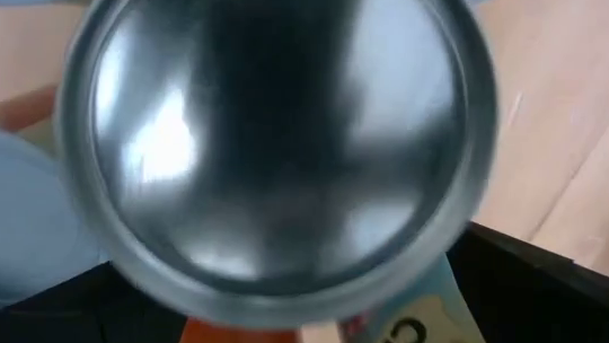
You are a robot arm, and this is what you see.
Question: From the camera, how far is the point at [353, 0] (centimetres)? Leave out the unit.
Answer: 6.0

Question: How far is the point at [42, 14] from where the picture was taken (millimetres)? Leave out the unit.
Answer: 122

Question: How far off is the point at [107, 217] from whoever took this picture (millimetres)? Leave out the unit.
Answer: 61

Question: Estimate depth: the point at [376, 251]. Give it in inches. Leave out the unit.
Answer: 2.6

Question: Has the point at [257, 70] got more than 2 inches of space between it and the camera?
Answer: yes

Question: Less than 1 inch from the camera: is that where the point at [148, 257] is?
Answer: no

